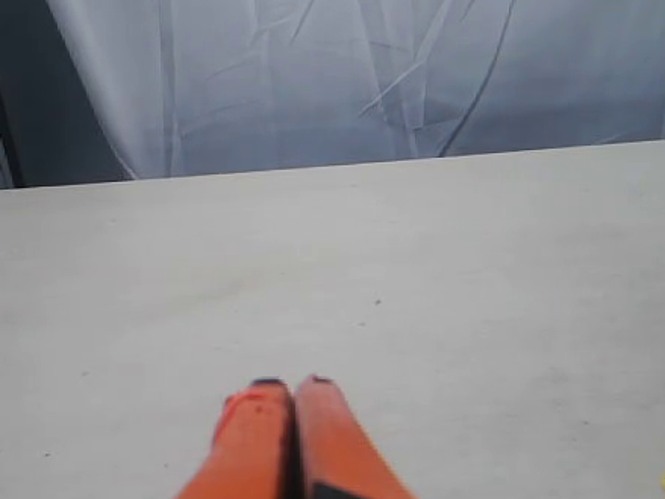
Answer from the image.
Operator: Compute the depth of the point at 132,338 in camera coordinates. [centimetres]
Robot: It's roughly 47.4cm from the lens.
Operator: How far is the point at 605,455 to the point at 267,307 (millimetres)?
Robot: About 222mm, straight-line.
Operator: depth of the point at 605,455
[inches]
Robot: The camera is 14.7in from the point at 605,455.
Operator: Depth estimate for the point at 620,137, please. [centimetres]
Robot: Looks like 81.4cm.
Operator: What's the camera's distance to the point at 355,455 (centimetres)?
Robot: The depth is 9.2cm.
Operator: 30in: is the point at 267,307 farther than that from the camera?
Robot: No
